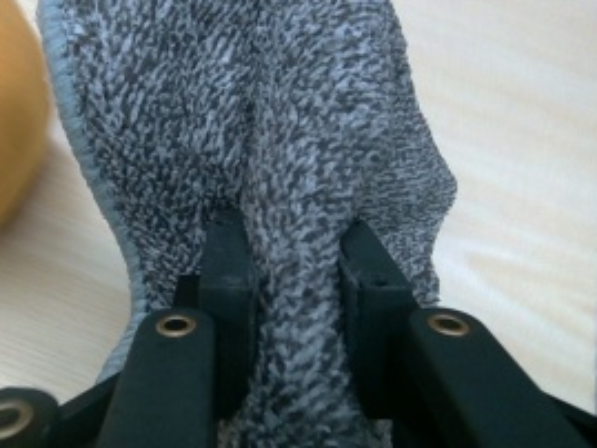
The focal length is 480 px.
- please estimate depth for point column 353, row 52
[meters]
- Roughly 0.092 meters.
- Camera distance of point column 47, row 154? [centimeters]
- Close to 18.9 centimeters.
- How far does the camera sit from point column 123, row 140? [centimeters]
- 9.1 centimeters.
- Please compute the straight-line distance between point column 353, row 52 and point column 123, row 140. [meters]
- The distance is about 0.047 meters.
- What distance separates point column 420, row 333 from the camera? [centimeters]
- Point column 420, row 333 sits about 7.1 centimeters away.
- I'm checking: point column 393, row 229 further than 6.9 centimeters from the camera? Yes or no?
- Yes
